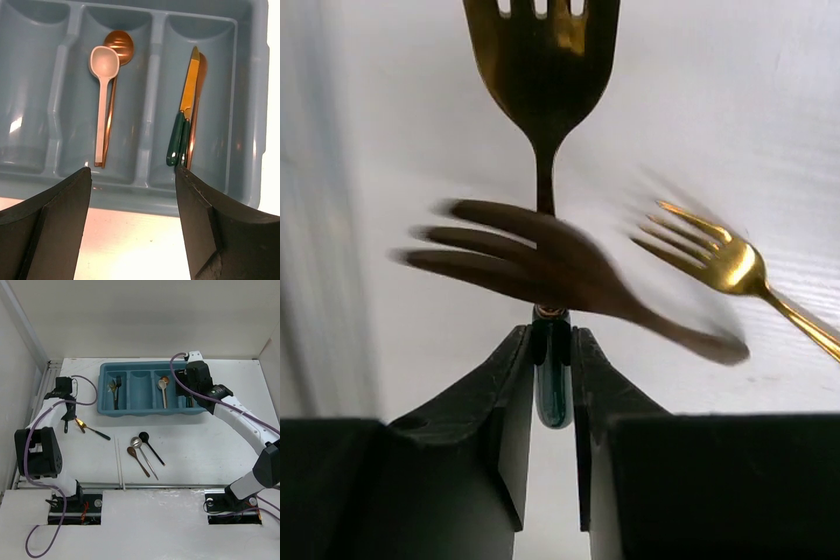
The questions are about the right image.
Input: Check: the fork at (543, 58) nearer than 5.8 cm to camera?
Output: No
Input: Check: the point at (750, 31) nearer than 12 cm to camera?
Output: No
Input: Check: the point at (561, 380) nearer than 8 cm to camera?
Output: No
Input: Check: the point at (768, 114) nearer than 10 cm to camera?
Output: No
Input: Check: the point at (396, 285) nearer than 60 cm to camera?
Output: Yes
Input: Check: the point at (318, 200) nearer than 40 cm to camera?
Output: Yes
